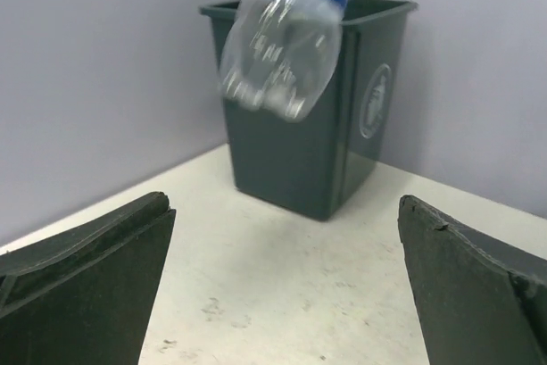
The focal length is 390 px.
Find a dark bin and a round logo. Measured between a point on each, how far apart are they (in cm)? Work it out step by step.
Dark bin: at (304, 161), depth ≈ 63.2 cm
Round logo: at (372, 105), depth ≈ 66.3 cm
Gap across the image ≈ 15.1 cm
Depth gap = 66.3 - 63.2 = 3.1 cm
Total distance = √(gap across the image² + depth gap²) = √(15.1² + 3.1²) = 15.4 cm
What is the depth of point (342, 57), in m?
0.522
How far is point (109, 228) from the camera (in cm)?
10.1
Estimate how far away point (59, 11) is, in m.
0.574
